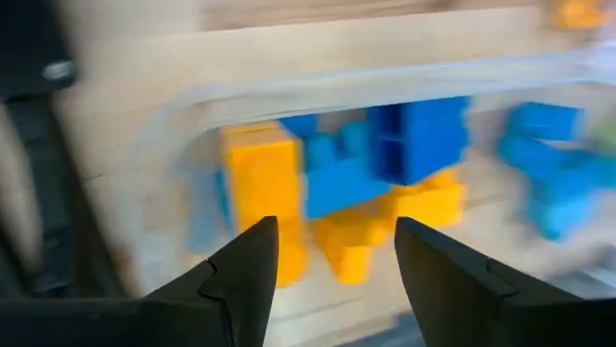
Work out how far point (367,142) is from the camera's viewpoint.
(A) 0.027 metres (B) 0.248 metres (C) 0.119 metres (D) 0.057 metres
B
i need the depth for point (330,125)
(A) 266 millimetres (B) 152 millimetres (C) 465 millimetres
A
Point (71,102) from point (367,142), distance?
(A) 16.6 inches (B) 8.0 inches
B
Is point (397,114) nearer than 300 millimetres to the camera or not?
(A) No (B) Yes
B
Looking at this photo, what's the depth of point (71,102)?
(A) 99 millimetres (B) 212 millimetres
B
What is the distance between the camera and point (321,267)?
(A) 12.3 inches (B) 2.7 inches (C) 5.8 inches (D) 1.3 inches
A
